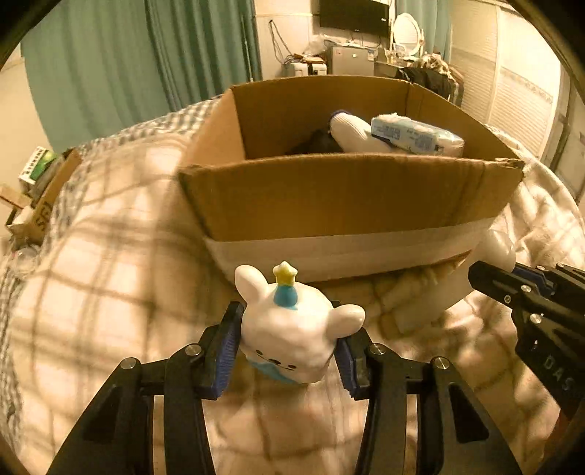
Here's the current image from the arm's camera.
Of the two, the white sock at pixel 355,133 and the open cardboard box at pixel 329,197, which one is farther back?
the white sock
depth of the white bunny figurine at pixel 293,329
Its depth is about 0.078 m.
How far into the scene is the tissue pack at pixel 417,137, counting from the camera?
Close to 0.132 m.
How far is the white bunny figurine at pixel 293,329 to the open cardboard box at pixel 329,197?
Approximately 0.054 m.
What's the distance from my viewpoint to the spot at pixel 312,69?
The camera is 1.317 m from the spot at pixel 312,69.
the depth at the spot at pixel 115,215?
About 0.148 m.
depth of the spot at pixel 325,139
It's 0.206 m away.
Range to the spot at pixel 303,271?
Its depth is about 0.129 m.
